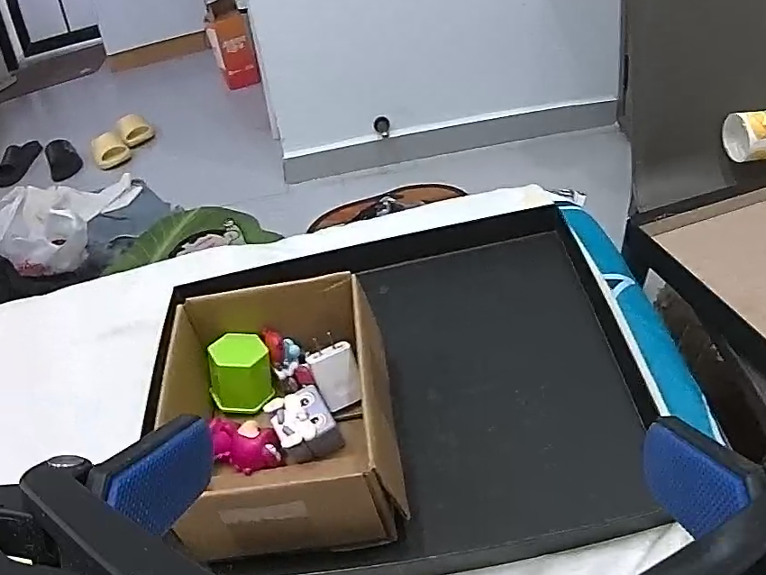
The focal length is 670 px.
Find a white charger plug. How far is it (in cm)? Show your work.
Location: (336, 372)
Edge pixels: (325, 348), (351, 406)
Size in pixels = sqrt((351 - 325)**2 + (406 - 348)**2) = 64 px
Real size ~ 5.3 cm
Depth = focal length * real size / size in pixels = 670 * 5.3 / 64 = 55.5 cm
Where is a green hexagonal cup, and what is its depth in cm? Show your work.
Location: (241, 372)
Edge pixels: (209, 376), (271, 370)
Size in pixels = sqrt((271 - 209)**2 + (376 - 370)**2) = 62 px
Real size ~ 5.3 cm
Depth = focal length * real size / size in pixels = 670 * 5.3 / 62 = 57.3 cm
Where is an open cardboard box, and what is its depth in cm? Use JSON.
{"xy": [280, 512], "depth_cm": 40.5}
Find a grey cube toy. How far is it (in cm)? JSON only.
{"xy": [305, 426], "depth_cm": 49.9}
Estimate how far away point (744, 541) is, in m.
0.07
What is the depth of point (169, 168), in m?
1.91
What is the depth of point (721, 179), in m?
0.82
